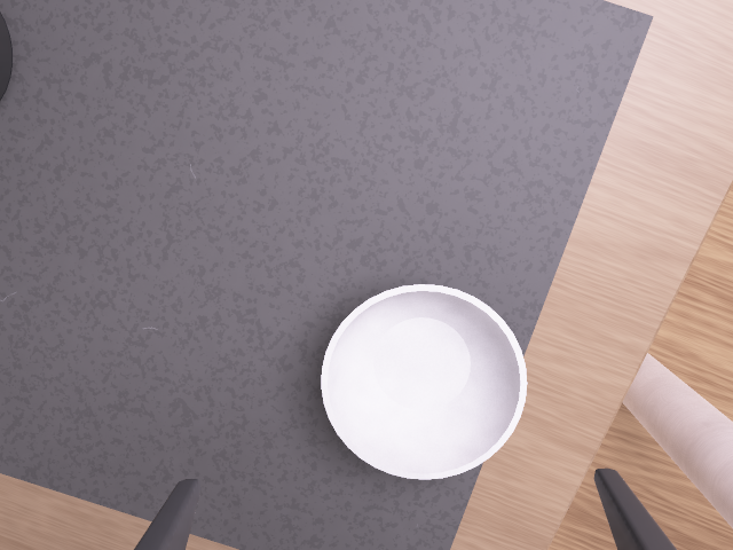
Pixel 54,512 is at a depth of 34.4 centimetres.
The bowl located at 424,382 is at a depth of 31.1 centimetres.
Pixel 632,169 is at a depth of 28.9 centimetres.
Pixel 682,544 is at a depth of 114.1 centimetres.
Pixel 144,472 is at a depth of 33.5 centimetres.
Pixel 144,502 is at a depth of 33.9 centimetres.
